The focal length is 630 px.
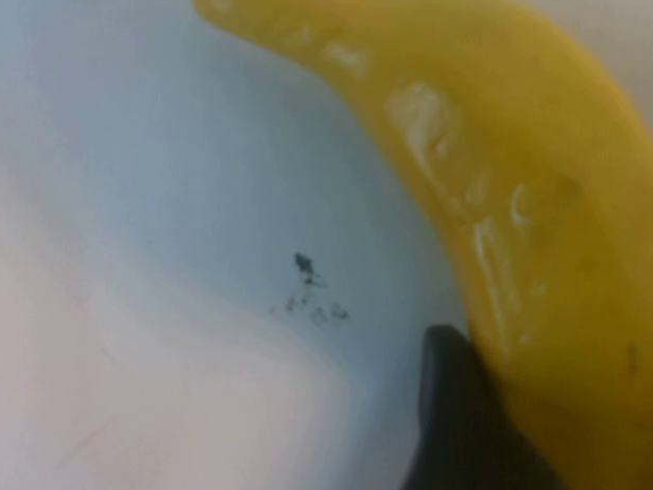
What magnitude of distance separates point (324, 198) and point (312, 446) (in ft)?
0.170

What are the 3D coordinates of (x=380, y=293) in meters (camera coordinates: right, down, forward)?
(0.010, 0.009, 0.121)

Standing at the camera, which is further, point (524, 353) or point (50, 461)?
point (50, 461)

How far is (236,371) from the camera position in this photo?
0.129 m

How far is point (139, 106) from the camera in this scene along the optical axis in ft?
0.385

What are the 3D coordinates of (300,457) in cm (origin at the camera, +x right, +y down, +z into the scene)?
(-0.5, 4.4, 13.2)

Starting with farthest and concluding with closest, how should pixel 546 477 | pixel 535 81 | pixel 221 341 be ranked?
pixel 221 341 → pixel 535 81 → pixel 546 477

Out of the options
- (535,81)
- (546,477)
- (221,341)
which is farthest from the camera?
(221,341)

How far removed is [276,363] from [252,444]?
0.020 metres

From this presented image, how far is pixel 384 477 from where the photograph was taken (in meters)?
0.130

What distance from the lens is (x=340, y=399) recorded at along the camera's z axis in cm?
12.7

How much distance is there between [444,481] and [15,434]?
0.110 metres

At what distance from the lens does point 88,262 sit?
126mm

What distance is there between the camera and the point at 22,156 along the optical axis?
0.123 m

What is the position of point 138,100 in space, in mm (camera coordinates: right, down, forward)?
(-35, -27, 117)

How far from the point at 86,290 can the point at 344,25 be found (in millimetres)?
73

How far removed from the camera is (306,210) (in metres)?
0.120

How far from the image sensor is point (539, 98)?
0.100m

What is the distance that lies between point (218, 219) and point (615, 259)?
6.9cm

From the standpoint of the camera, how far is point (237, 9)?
0.113 m

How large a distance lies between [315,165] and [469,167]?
0.095 feet

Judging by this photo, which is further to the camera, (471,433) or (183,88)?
(183,88)

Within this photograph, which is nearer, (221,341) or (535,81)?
(535,81)
